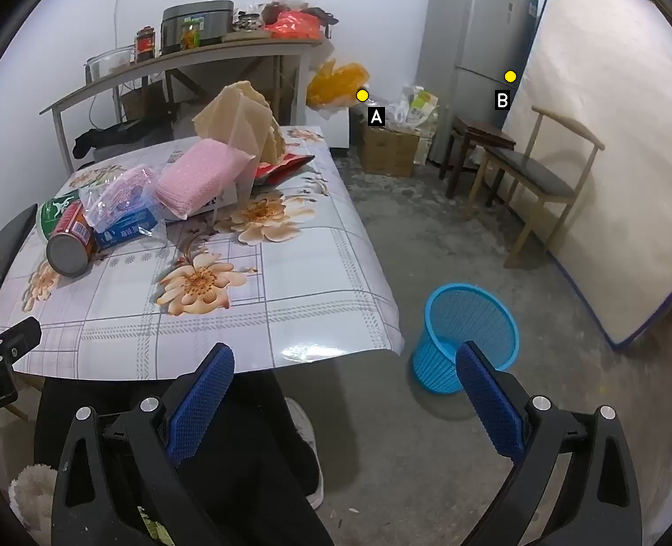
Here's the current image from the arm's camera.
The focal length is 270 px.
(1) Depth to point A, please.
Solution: 1.63m
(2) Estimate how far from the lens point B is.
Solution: 1.19m
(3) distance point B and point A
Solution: 1.08m
